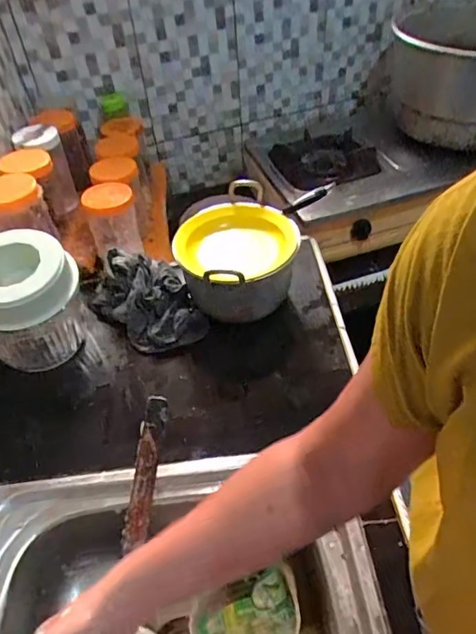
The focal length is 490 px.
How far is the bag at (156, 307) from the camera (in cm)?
85.9
